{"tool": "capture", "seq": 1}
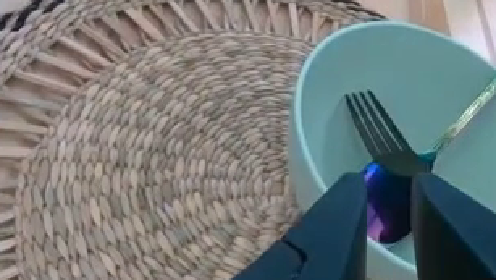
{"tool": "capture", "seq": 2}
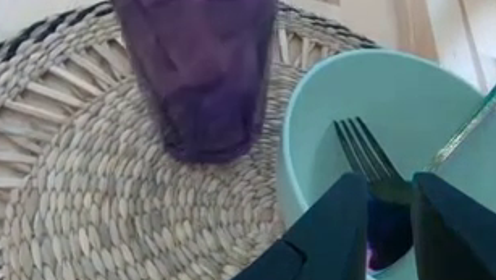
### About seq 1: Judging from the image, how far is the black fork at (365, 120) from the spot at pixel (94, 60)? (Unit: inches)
Straight line: 6.5 in.

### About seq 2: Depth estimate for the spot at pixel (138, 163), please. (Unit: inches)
I'd estimate 12.2 in.

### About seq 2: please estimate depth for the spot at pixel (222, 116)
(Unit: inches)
11.1 in from the camera.

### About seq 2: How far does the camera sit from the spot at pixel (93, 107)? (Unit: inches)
Maybe 12.9 in.

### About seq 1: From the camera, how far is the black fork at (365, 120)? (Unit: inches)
I'd estimate 11.9 in.

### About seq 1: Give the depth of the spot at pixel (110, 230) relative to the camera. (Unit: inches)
Looks like 10.8 in.

